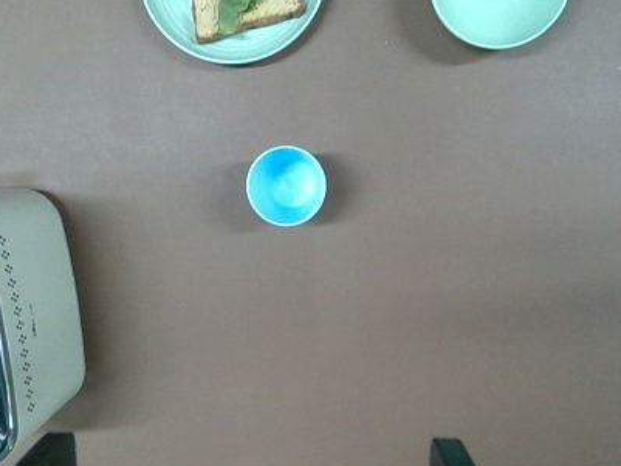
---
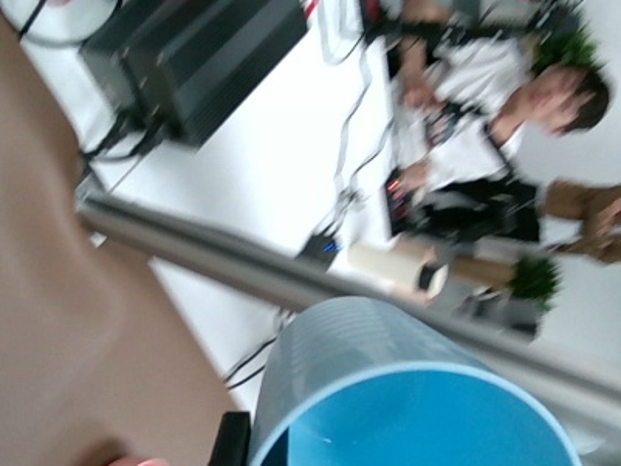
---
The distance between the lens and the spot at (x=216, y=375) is 0.985 meters.
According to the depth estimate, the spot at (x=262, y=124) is 0.910 meters from the camera.
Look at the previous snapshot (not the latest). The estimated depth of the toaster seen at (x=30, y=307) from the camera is 0.563 meters.
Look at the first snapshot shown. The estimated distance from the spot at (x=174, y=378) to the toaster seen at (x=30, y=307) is 0.195 meters.
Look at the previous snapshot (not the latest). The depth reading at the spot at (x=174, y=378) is 0.691 meters.
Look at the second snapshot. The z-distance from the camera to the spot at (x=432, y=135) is 1.555 meters.
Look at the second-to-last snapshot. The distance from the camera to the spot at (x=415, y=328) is 0.676 meters.
